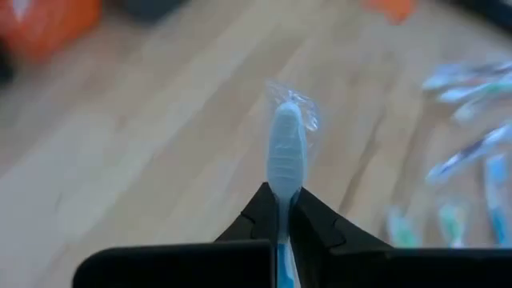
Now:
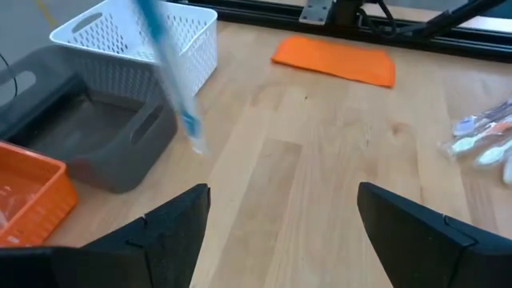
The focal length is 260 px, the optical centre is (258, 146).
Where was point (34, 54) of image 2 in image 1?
out of view
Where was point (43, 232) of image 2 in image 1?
[68, 31]
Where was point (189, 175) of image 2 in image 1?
[199, 32]
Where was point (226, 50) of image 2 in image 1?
out of view
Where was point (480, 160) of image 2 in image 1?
[441, 97]
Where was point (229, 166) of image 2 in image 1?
[236, 36]
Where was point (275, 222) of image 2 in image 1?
[261, 87]
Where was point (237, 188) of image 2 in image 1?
[237, 55]
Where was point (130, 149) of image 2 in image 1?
out of view
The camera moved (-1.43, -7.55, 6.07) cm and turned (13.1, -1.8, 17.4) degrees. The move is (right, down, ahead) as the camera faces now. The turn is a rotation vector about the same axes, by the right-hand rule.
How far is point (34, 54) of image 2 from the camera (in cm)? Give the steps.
Match in image 1: out of view, so can't triangulate
Depth ≈ 32.1 cm
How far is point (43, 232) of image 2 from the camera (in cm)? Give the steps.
Match in image 1: (68, 31)
Lens distortion: small
With the camera's turn undone = (68, 31) rotated by (-13.1, 1.8, -17.4) degrees = (73, 153)
Parallax in y = 153 - 232 = -79 px
Pixels from centre = 153 - 146 = 7 px
Depth = (focal length × move down - pixels from centre × move ahead) / parallax = (260 × (-7.55) - 7 × 6.07) / (-79) = (-1963 - 42.49) / (-79) = -2005.49 / (-79) = 25.4 cm
